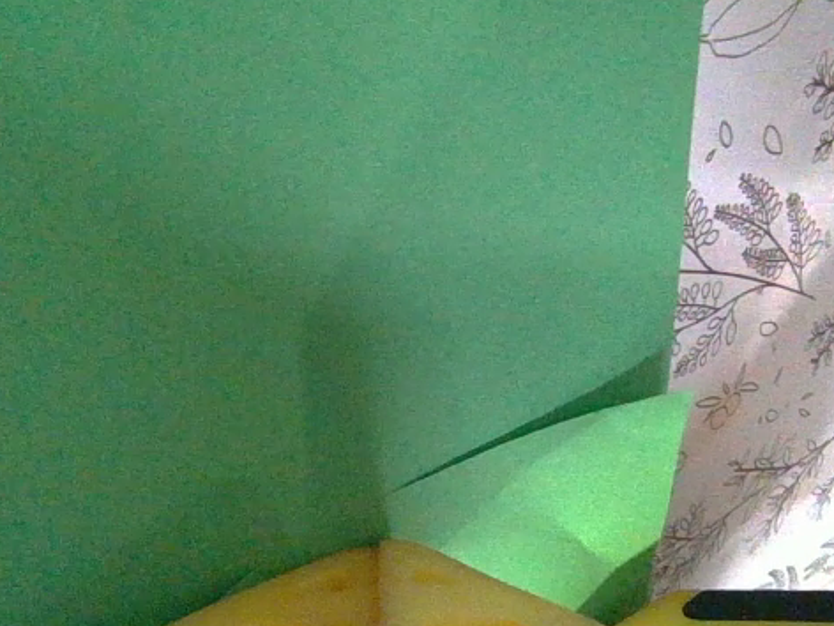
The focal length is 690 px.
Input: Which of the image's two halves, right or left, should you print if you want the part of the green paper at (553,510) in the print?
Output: Right
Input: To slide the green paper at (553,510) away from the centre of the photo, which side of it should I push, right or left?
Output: Left
